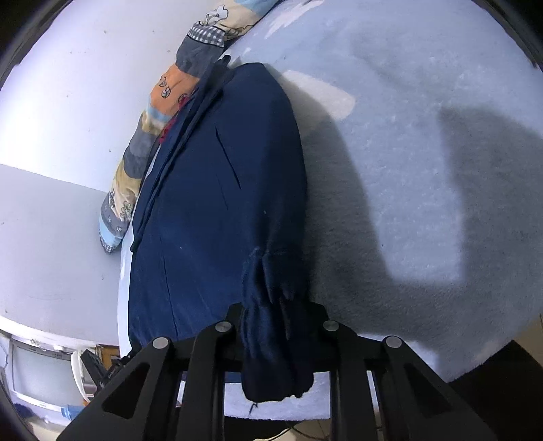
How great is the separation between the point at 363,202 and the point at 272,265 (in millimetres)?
51

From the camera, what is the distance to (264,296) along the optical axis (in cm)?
8.0

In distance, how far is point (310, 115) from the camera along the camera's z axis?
12.3 centimetres

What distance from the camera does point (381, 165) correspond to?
86 millimetres

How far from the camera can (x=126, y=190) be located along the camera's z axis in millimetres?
763

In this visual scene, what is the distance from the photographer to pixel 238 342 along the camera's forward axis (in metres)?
0.07

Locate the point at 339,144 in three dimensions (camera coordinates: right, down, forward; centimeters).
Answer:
(3.5, -4.8, 10.4)

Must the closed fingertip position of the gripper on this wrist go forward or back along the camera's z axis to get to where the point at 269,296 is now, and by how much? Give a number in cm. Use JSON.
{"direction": "back", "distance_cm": 5.0}

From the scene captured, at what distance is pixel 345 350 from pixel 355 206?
0.06m

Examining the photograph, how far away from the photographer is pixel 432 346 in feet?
0.18

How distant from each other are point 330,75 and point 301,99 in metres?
0.03

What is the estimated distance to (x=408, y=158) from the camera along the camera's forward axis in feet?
0.25

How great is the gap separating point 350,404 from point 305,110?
0.16 metres

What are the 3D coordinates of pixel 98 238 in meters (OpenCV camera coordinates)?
(-1.106, 0.040, 0.962)

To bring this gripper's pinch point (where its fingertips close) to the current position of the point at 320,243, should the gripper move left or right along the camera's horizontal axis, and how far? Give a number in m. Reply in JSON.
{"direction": "right", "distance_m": 0.022}

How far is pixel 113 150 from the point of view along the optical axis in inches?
40.22

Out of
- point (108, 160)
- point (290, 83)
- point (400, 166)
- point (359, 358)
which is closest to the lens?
point (359, 358)

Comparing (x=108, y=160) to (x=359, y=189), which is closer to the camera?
(x=359, y=189)

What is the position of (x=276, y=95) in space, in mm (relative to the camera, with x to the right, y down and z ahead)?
(1, -114, 148)

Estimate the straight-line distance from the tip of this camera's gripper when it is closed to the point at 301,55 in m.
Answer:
0.20

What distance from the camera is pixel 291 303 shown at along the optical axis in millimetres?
80

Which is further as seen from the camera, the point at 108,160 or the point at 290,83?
the point at 108,160

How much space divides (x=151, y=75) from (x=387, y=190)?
4.356ft

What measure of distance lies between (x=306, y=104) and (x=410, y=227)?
0.357 feet

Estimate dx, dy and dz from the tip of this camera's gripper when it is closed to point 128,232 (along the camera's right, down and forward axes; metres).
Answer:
(-0.721, -0.035, 0.714)

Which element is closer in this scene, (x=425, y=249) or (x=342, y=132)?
(x=425, y=249)

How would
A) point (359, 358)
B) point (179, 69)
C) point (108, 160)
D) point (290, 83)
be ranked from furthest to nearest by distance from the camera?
point (108, 160) → point (179, 69) → point (290, 83) → point (359, 358)
